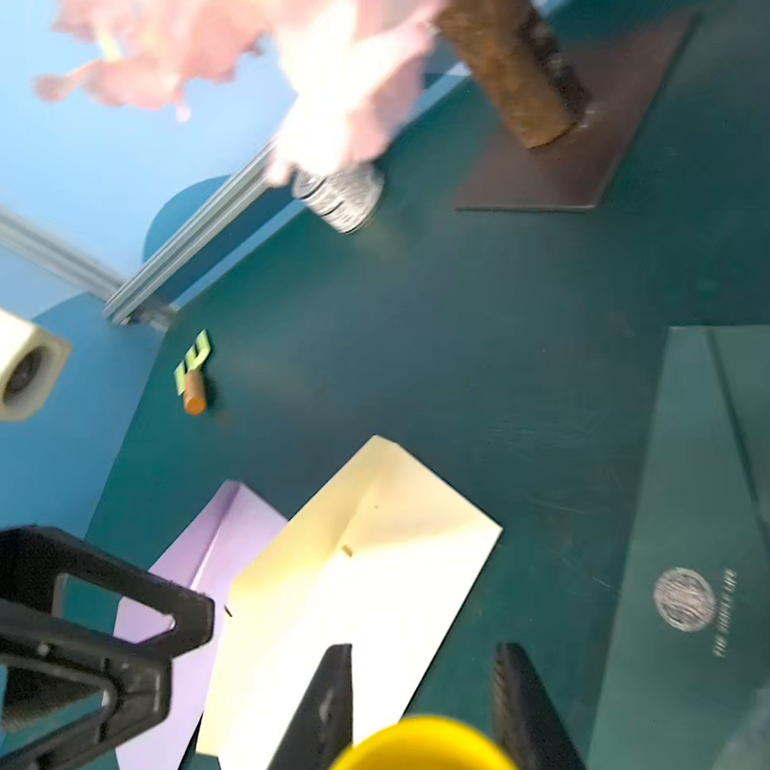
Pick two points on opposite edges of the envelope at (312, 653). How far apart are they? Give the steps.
Physical size ~ 23.1 cm
Endpoints: (218, 758), (458, 494)
Size in the image = sqrt((458 - 218)**2 + (758 - 494)**2) = 357 px
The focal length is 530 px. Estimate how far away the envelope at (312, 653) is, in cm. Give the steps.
Depth = focal length * physical size / size in the image = 530 * 23.1 / 357 = 34.3 cm
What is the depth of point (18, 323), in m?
0.170
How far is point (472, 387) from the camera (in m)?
0.339
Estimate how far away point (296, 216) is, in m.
0.706
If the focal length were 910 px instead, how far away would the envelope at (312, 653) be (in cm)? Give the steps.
Depth = focal length * physical size / size in the image = 910 * 23.1 / 357 = 58.9 cm
